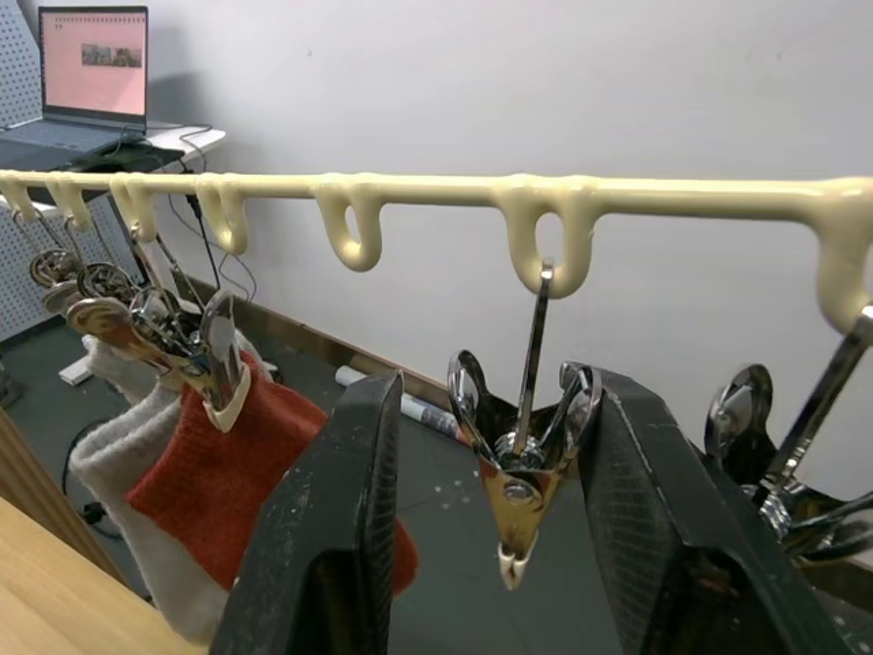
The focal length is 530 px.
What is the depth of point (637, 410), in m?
0.079
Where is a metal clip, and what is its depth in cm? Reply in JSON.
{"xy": [525, 446], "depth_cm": 9.7}
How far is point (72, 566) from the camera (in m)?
0.317
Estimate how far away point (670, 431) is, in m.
0.074
